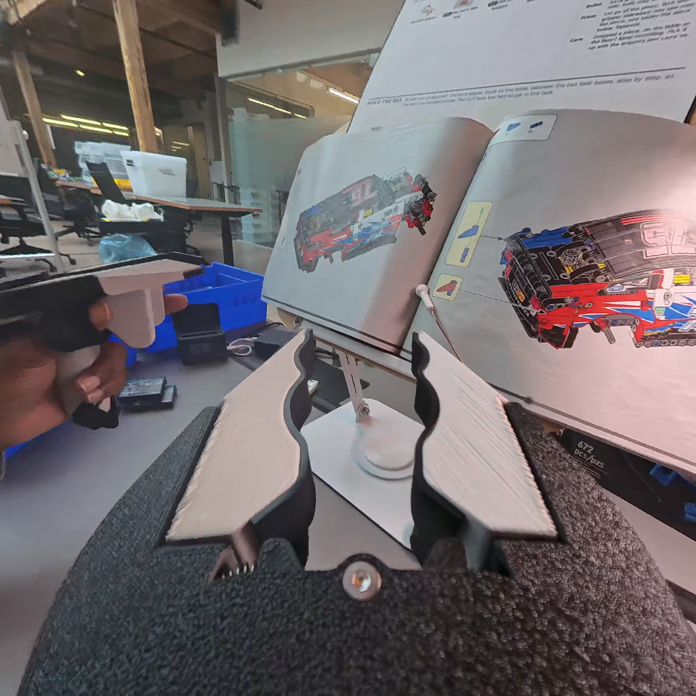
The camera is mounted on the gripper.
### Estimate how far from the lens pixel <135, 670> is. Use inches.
approx. 1.7 inches

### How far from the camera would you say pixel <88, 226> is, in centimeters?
approx. 495.7 centimeters

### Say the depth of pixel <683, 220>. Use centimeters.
approx. 19.4 centimeters

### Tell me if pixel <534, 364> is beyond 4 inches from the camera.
yes

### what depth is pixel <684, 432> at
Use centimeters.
approx. 18.9 centimeters

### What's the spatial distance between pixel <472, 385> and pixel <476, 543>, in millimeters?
approx. 49 millimeters

